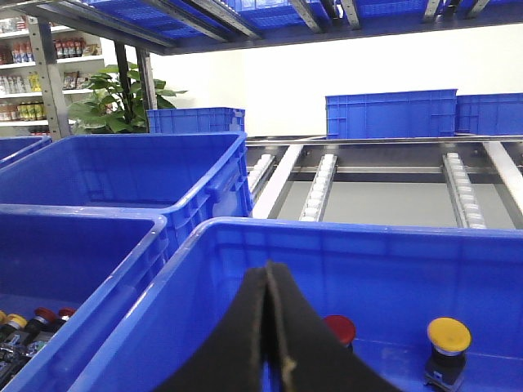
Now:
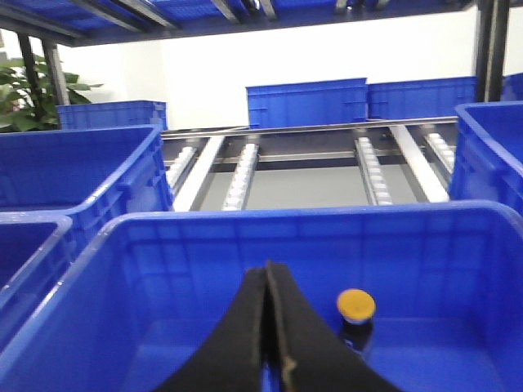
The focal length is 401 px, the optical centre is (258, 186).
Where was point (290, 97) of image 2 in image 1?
[372, 108]
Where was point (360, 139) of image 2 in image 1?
[449, 154]
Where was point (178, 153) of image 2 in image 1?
[257, 159]
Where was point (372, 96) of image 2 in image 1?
[461, 109]
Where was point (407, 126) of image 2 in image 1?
[503, 143]
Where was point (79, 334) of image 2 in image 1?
[170, 329]
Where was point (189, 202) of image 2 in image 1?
[268, 209]
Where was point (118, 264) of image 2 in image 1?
[206, 265]
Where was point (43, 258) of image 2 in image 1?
[142, 253]
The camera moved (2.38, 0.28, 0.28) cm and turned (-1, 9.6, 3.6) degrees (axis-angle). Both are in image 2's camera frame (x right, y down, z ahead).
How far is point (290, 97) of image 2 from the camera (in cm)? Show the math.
Match in image 1: (372, 108)
Lens distortion: small
With the camera's turn undone = (372, 108) rotated by (1, -9.6, -3.6) degrees = (297, 99)
Parallax in x = 297 - 290 = 7 px, too small to triangulate
Depth by eye: about 145.9 cm
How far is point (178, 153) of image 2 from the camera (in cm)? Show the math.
Match in image 1: (257, 159)
Lens distortion: small
With the camera's turn undone = (257, 159) rotated by (1, -9.6, -3.6) degrees = (187, 154)
Parallax in x = 187 - 178 = 9 px, too small to triangulate
Depth by eye: about 113.8 cm
